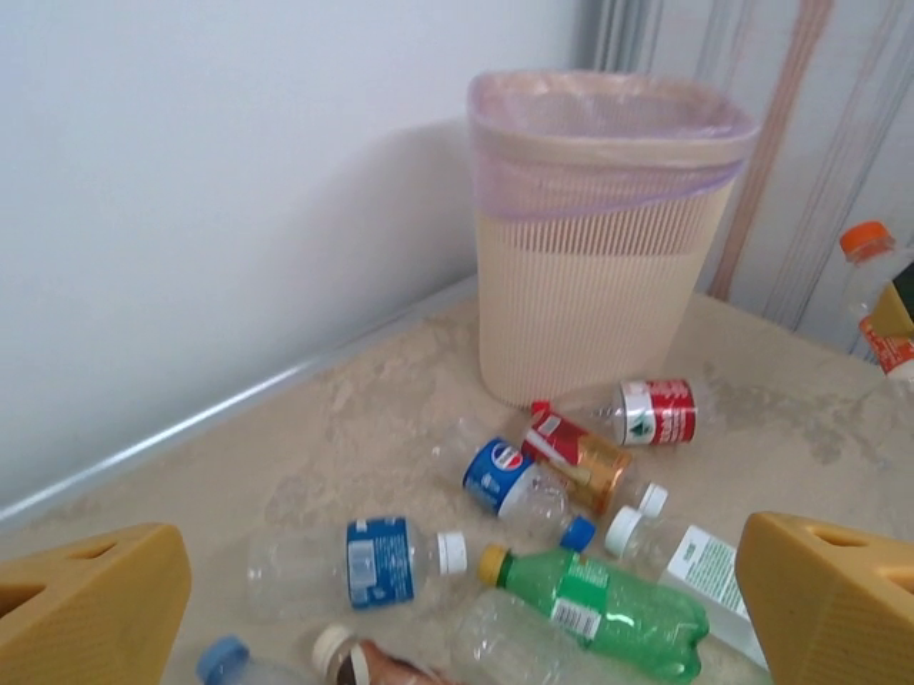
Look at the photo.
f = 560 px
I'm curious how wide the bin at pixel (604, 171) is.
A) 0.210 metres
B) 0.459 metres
A
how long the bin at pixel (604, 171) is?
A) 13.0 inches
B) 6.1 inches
A
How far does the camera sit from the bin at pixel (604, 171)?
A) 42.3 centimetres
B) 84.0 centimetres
A
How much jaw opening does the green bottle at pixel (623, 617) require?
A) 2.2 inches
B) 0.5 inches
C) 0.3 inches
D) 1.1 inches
A
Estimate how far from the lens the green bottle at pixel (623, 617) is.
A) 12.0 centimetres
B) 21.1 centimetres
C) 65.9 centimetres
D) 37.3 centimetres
D
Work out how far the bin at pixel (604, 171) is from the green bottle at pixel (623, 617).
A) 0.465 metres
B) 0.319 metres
B
